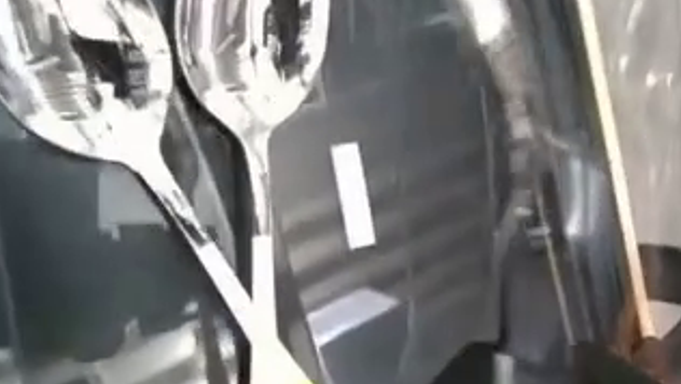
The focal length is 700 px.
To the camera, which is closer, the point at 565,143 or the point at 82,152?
the point at 82,152

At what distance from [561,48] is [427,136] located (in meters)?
0.064

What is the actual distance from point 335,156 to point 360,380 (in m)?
0.072

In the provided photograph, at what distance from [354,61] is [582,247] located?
0.109 metres

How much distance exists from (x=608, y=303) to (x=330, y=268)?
4.44 inches

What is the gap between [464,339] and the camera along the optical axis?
0.238 metres

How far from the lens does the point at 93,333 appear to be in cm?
19.6

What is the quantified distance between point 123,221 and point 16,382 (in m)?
0.049

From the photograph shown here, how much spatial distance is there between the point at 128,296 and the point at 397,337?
83 millimetres

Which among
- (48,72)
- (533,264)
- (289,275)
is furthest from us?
(533,264)

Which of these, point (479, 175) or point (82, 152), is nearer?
point (82, 152)

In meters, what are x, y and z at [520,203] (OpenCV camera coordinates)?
(0.065, 0.004, 0.247)

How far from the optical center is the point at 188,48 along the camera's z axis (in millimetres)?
194

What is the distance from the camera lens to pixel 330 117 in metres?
0.222

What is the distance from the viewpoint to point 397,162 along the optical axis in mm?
231

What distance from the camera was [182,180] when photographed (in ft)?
0.655

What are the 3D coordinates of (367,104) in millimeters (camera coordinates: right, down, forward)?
(9, -27, 227)

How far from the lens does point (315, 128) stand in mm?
220

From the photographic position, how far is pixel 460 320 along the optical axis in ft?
0.779

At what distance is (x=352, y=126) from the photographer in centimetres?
22.4

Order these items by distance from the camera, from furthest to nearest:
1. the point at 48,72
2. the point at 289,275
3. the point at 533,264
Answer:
the point at 533,264 > the point at 289,275 > the point at 48,72

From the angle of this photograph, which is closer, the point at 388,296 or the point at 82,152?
the point at 82,152

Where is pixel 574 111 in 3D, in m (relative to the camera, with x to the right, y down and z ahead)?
(0.087, -0.030, 0.252)
